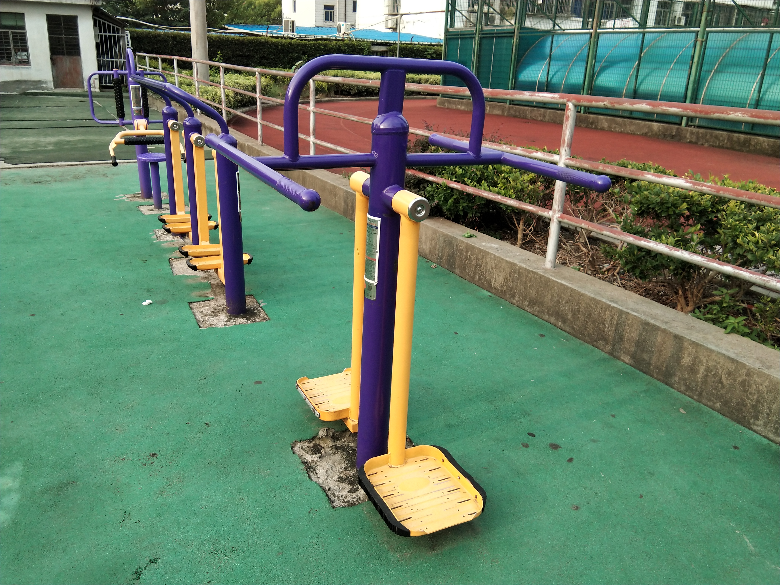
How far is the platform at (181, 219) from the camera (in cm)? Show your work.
Edge pixels: (158, 219), (211, 217)
Real size ≈ 41.7 cm
Size in pixels = sqrt((211 - 158)^2 + (219 - 217)^2) = 53 px
Focal length ≈ 700 px
Distance from the camera = focal length * real size / size in pixels = 700 * 41.7 / 53 = 550.8 cm
